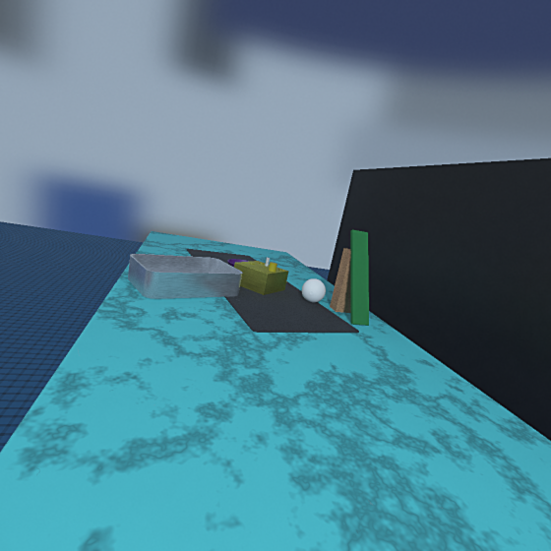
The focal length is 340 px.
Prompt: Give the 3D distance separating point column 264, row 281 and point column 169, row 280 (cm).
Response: 23.3

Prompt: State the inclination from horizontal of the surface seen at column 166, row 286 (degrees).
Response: 90

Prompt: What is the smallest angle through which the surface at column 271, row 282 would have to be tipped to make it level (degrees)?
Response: 89

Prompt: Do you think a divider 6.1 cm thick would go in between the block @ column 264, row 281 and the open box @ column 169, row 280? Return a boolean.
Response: False

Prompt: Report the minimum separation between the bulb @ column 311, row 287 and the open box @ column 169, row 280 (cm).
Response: 15.4

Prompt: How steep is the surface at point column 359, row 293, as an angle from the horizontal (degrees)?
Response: 63

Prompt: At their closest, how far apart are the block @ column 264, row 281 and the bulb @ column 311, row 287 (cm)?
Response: 5.8

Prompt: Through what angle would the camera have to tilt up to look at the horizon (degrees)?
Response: 13

